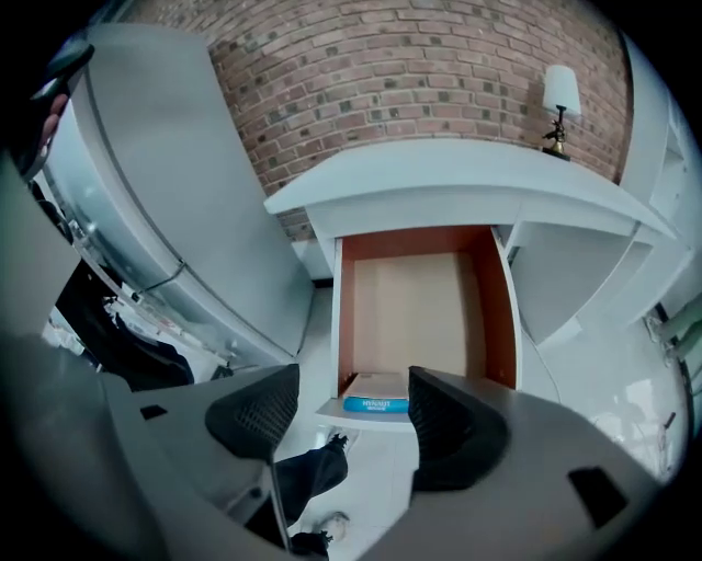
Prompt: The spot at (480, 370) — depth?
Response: Roughly 26.5 centimetres.

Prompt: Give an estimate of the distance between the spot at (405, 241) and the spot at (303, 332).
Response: Close to 74.2 centimetres.

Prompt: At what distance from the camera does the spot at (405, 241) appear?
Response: I'd say 32.8 centimetres.

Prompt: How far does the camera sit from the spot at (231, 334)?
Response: The depth is 48.4 centimetres.

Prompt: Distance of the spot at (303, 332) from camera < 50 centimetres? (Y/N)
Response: N

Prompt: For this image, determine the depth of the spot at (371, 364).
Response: 32.5 centimetres, roughly.

